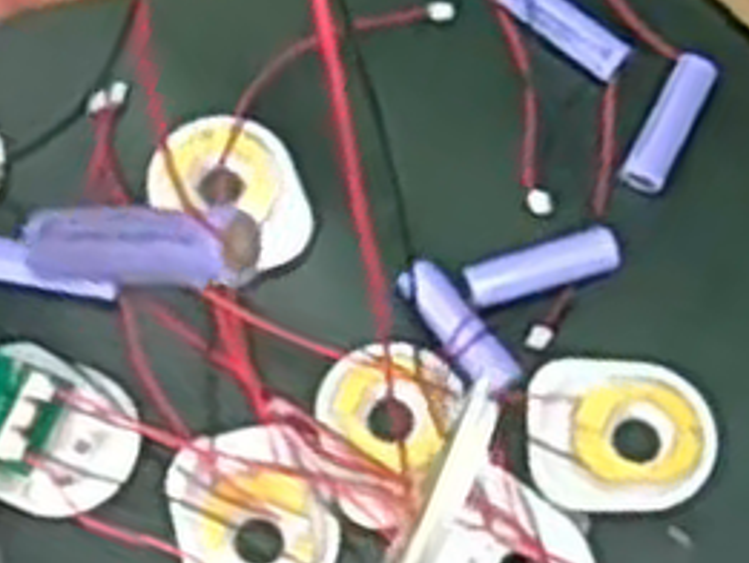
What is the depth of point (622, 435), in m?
0.607
